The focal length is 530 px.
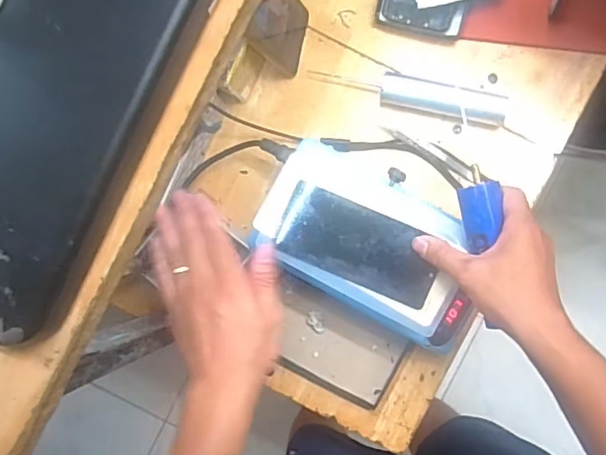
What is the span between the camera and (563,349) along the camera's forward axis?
1.230 ft

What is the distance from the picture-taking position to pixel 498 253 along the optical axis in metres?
0.424

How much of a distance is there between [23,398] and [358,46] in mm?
502

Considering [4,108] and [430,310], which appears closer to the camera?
[4,108]

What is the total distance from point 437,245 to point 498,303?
77mm

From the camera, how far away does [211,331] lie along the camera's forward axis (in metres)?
0.449

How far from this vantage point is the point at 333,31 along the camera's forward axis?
62.1 centimetres

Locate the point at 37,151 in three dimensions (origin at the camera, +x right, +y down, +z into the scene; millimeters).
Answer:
(-107, -30, 233)

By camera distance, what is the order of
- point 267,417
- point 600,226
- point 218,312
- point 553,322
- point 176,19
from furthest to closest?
point 267,417 > point 600,226 > point 218,312 > point 553,322 > point 176,19

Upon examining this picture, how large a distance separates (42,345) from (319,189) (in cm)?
28.6

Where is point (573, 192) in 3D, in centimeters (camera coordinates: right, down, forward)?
(62.8, -8.1, 118.5)

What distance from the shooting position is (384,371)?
61.1cm

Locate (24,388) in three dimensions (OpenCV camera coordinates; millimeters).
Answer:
(-124, 72, 252)

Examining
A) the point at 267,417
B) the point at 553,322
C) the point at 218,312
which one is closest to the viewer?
the point at 553,322

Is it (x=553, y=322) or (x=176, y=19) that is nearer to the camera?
(x=176, y=19)

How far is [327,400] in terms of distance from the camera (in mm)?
625

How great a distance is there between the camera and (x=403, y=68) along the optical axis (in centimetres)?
61.6

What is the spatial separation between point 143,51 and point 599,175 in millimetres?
1200

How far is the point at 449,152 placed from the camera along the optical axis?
23.71 inches

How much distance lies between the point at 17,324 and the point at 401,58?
1.650 feet

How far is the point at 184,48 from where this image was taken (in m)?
0.236

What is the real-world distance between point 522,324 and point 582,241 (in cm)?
95.2

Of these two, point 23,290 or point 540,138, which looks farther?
point 540,138
